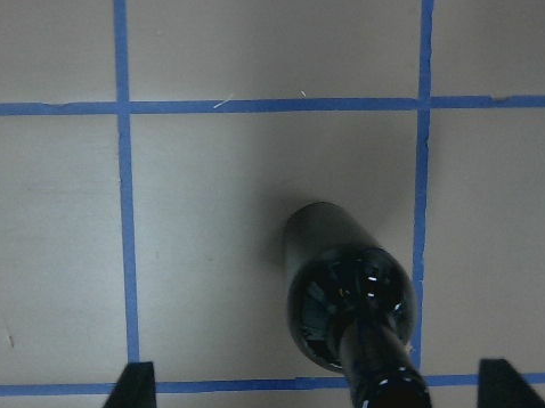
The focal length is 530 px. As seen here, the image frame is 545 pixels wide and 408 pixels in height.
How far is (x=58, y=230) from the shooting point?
436 millimetres

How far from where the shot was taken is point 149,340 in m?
0.46

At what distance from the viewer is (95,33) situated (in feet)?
1.34

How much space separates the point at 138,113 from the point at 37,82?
0.272 ft

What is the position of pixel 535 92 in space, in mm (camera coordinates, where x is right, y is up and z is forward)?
(212, 90, 421)

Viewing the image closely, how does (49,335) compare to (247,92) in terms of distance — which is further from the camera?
(49,335)

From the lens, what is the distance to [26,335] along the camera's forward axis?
0.45 m

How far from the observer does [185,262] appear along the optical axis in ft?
1.45

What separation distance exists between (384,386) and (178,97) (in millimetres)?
291

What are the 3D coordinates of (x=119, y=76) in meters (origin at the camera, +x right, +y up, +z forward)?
(-0.121, 0.101, 0.414)

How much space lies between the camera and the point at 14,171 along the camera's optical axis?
1.399 ft

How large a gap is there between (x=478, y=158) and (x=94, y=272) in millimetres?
331

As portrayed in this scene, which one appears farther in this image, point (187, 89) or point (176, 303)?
point (176, 303)

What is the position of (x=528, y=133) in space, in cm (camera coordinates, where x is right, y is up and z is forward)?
(20.9, 5.7, 42.7)

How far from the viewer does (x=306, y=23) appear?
0.41 meters

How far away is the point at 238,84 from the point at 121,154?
0.11m

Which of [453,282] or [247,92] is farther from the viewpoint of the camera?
[453,282]

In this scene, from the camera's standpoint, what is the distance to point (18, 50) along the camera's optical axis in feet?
1.34

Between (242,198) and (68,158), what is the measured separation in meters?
0.14

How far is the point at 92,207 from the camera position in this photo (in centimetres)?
43.3

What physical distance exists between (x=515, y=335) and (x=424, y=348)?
3.13 inches
